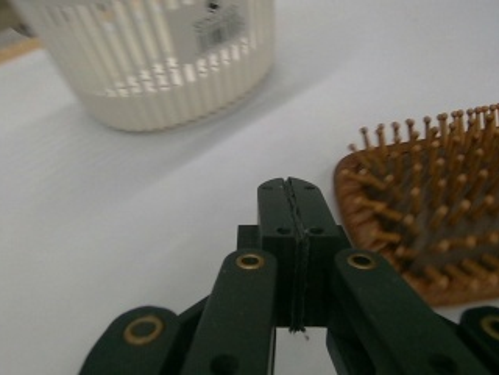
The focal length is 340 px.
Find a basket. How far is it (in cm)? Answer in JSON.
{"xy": [155, 63], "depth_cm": 18.2}
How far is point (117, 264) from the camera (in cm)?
16.1
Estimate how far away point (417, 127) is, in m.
0.20
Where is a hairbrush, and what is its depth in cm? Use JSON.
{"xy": [467, 211], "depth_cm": 13.4}
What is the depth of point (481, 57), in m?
0.24
